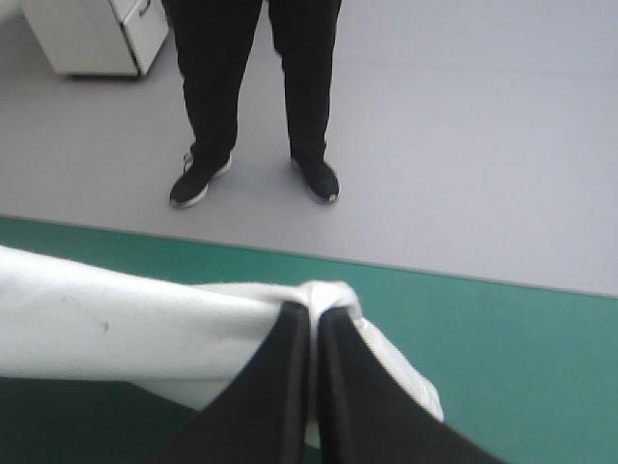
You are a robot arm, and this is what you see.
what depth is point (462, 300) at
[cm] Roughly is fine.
I'd estimate 47 centimeters.
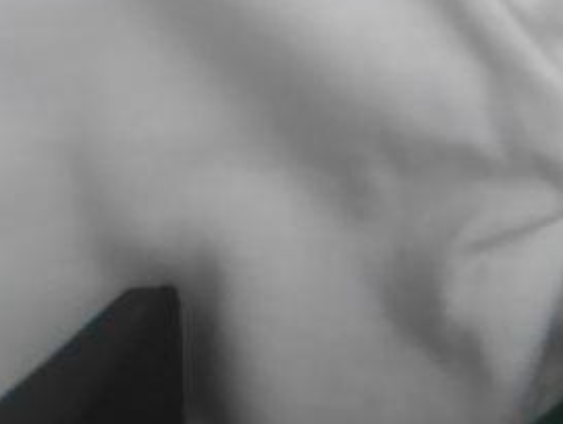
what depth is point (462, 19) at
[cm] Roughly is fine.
I'd estimate 10 centimeters.
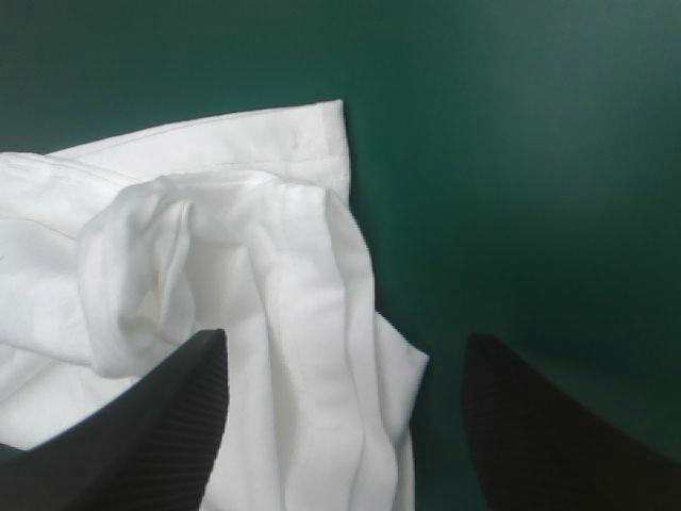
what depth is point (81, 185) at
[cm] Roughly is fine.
I'd estimate 23 centimeters.
